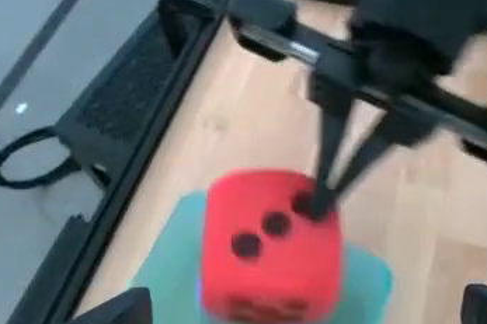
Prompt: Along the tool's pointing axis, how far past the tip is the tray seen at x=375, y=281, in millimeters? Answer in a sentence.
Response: The gripper's remaining advance to be level with the tray seen at x=375, y=281 is 239 mm.

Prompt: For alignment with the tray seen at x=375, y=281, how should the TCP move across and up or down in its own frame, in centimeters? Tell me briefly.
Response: Move 8.0 cm right and 11.8 cm down.

